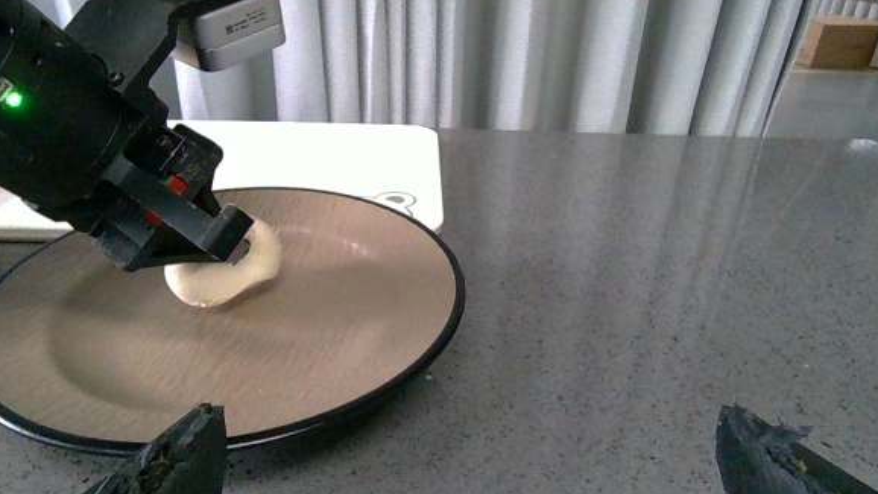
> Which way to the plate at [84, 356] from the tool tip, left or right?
left
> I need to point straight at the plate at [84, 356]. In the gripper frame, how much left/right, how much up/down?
6.1 inches to the left / 3.7 inches down
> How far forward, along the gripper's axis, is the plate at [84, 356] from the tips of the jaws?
5.6 inches
